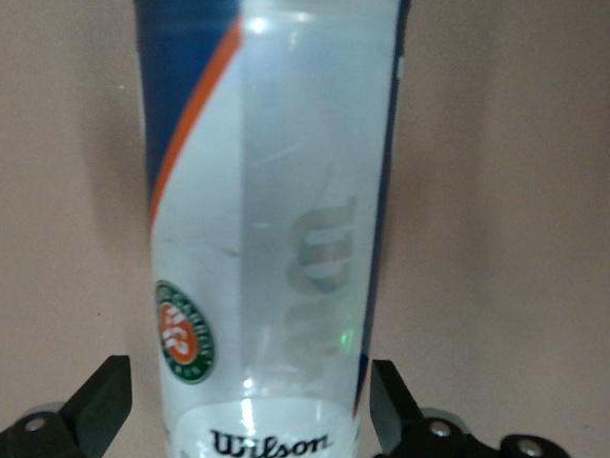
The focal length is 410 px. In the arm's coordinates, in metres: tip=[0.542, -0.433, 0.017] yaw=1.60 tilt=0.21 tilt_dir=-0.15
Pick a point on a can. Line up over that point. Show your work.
Can: at (269, 68)
Going straight down, the gripper lands at: (256, 346)
Offset right in the image ≈ 0.012 m
Offset up in the image ≈ 0.115 m
Image right, in the arm's axes = (cos(yaw), sin(yaw)) = (cos(1.60), sin(1.60)) = (-0.029, 1.000)
Image up, in the arm's axes = (-sin(yaw), cos(yaw)) = (-1.000, -0.029)
Move = offset right × image right + offset up × image up = 0.012 × (-0.029, 1.000) + 0.115 × (-1.000, -0.029) = (-0.115, 0.009) m
New position = tip + move = (0.542, -0.433) + (-0.115, 0.009) = (0.427, -0.424) m
Distance to move = √((-0.115)² + 0.009²) = 0.115 m
Lined up to begin with (within 0.02 m)? 0.115 ≥ 0.02, so no
